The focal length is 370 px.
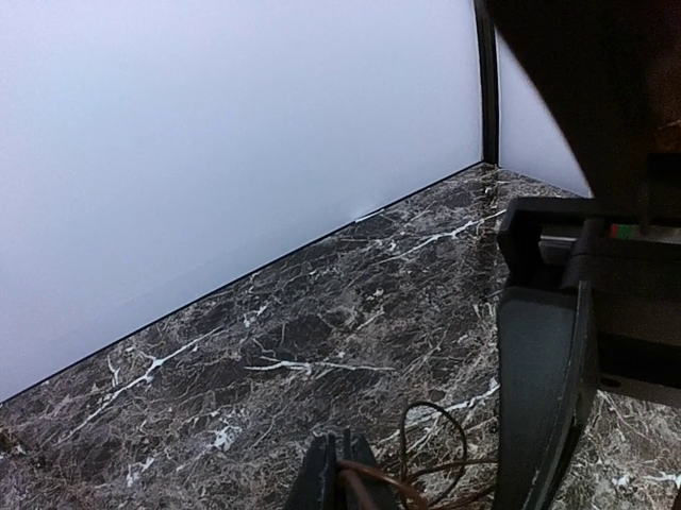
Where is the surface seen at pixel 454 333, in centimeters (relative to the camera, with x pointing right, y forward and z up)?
(14.0, 39.3, -8.7)

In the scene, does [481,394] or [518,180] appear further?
[518,180]

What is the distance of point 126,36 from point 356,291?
1.501ft

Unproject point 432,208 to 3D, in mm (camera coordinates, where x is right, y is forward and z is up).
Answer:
(178, 626, 84)

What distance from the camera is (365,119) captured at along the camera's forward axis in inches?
23.58

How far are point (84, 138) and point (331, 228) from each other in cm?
43.3

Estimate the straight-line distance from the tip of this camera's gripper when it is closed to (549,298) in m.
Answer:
0.068

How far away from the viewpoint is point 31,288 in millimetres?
402

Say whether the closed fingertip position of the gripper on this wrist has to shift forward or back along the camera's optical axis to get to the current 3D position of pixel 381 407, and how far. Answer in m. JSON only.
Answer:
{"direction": "forward", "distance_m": 0.242}

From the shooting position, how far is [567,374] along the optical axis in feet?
0.197

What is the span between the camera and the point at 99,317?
479mm

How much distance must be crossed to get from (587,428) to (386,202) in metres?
0.535

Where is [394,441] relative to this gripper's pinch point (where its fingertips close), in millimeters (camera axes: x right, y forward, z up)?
(55, 209, -115)

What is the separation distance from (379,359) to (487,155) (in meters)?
0.637

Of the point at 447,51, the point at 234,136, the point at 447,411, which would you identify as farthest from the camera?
the point at 447,51

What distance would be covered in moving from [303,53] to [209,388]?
48.1cm

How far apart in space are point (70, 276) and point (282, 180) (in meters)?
0.358

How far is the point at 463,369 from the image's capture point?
350 millimetres

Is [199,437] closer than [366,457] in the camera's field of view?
No

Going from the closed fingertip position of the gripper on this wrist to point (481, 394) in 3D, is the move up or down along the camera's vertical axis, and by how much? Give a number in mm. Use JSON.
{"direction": "down", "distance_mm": 81}

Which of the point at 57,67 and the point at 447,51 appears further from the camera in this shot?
the point at 447,51

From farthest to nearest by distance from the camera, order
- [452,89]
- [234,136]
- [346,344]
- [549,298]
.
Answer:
[452,89] → [234,136] → [346,344] → [549,298]

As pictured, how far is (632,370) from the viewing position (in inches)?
3.07

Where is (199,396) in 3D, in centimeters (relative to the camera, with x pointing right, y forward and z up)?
(-15.1, 37.9, -16.1)

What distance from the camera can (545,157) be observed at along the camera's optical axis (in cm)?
68.5

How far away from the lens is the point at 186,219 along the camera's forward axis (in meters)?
0.504

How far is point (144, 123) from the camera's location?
0.417m
